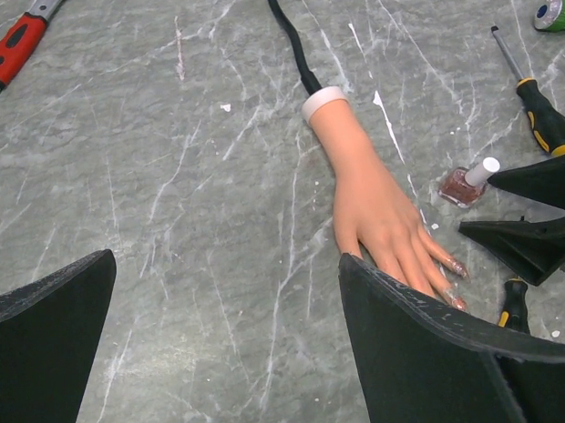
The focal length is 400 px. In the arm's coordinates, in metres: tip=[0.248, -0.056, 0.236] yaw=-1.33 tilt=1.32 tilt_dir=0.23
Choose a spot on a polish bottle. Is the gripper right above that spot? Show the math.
Polish bottle: pixel (464, 185)
Spot straight below the gripper: (226, 339)
Error right in the picture ~ 0.230 m
Error up in the picture ~ 0.142 m
Picture right, in the arm's axes = (cos(yaw), sin(yaw)) = (cos(-1.33), sin(-1.33)) = (0.238, -0.971)
Picture up, in the arm's axes = (-sin(yaw), cos(yaw)) = (0.971, 0.238)
Move = error right * picture right + error up * picture up = 0.230 * (0.238, -0.971) + 0.142 * (0.971, 0.238) = (0.193, -0.190) m
Goal = tip + move = (0.248, -0.056) + (0.193, -0.190) = (0.441, -0.246) m
Distance to move = sqrt(0.193**2 + (-0.190)**2) = 0.271 m
Lined up (within 0.02 m)? 0.271 >= 0.02, so no
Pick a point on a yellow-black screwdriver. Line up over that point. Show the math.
Yellow-black screwdriver: pixel (550, 128)
Spot straight below the gripper: (226, 339)
Error right in the picture ~ 0.345 m
Error up in the picture ~ 0.217 m
Picture right, in the arm's axes = (cos(yaw), sin(yaw)) = (cos(-1.33), sin(-1.33)) = (0.238, -0.971)
Picture up, in the arm's axes = (-sin(yaw), cos(yaw)) = (0.971, 0.238)
Move = error right * picture right + error up * picture up = 0.345 * (0.238, -0.971) + 0.217 * (0.971, 0.238) = (0.293, -0.283) m
Goal = tip + move = (0.248, -0.056) + (0.293, -0.283) = (0.541, -0.339) m
Distance to move = sqrt(0.293**2 + (-0.283)**2) = 0.407 m
Lined up already (within 0.02 m)? 0.407 >= 0.02, so no
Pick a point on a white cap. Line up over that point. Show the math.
White cap: pixel (483, 171)
Spot straight below the gripper: (226, 339)
Error right in the picture ~ 0.231 m
Error up in the picture ~ 0.141 m
Picture right, in the arm's axes = (cos(yaw), sin(yaw)) = (cos(-1.33), sin(-1.33)) = (0.238, -0.971)
Picture up, in the arm's axes = (-sin(yaw), cos(yaw)) = (0.971, 0.238)
Move = error right * picture right + error up * picture up = 0.231 * (0.238, -0.971) + 0.141 * (0.971, 0.238) = (0.192, -0.191) m
Goal = tip + move = (0.248, -0.056) + (0.192, -0.191) = (0.440, -0.247) m
Distance to move = sqrt(0.192**2 + (-0.191)**2) = 0.271 m
Lined up already (within 0.02 m)? 0.271 >= 0.02, so no
